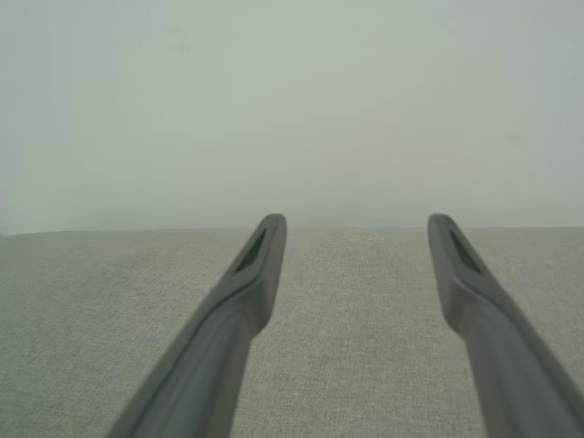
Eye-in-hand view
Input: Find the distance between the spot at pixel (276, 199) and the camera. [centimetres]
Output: 70.0 cm.
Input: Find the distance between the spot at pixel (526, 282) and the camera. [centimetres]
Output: 31.1 cm.
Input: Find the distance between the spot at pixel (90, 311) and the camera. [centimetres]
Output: 39.0 cm.
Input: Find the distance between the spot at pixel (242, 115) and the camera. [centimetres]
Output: 64.5 cm.
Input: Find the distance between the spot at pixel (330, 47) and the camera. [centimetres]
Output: 55.2 cm.
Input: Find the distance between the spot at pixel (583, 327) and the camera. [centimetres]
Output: 25.4 cm.
